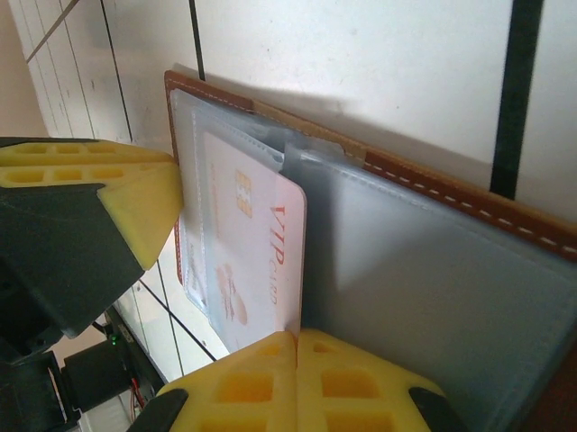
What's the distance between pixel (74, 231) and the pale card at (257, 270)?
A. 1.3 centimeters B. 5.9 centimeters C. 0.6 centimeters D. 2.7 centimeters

B. 5.9 centimeters

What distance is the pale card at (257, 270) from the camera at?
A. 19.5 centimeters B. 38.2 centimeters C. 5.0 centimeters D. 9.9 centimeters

D. 9.9 centimeters

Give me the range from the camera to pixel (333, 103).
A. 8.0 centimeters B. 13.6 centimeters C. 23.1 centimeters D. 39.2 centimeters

A. 8.0 centimeters

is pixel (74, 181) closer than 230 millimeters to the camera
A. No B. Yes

B. Yes

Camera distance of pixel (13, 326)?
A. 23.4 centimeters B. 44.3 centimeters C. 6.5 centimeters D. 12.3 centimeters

D. 12.3 centimeters

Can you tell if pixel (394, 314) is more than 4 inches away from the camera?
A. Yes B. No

B. No

